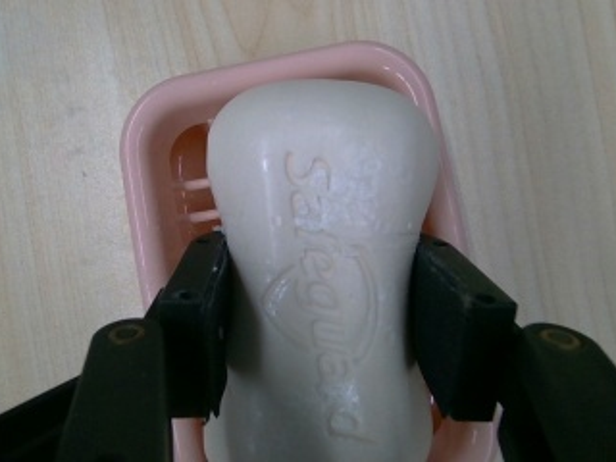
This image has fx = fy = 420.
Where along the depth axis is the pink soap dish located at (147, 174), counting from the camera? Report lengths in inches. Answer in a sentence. From the viewpoint of this photo, the pink soap dish located at (147, 174) is 4.2 in away.
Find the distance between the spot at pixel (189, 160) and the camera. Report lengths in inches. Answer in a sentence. From where the picture was taken, the spot at pixel (189, 160) is about 4.5 in away.
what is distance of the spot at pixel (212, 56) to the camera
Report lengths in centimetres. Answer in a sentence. Relative to the camera, the spot at pixel (212, 56) sits at a depth of 14.1 cm.
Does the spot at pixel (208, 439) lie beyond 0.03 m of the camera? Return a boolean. True
